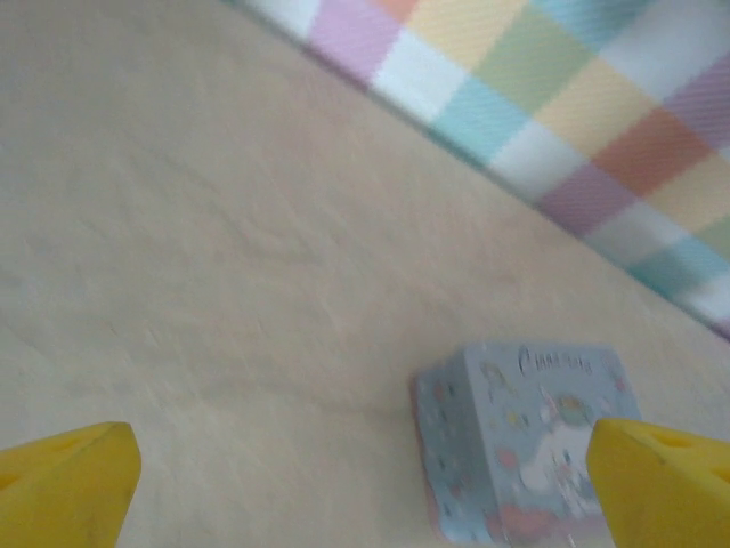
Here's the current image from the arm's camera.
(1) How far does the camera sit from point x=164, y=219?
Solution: about 33.4 centimetres
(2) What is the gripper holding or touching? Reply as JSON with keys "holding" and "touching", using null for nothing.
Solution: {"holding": null, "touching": null}
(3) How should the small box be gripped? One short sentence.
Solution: Grip it gently across two opposite sides so it doesn't get dented or crushed.
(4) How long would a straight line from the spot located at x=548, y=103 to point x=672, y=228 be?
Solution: about 24.2 centimetres
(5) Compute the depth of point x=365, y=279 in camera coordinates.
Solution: about 39.5 centimetres
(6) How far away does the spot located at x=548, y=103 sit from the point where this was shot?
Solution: about 48.8 centimetres
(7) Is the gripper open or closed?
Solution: Open, jaws wide apart
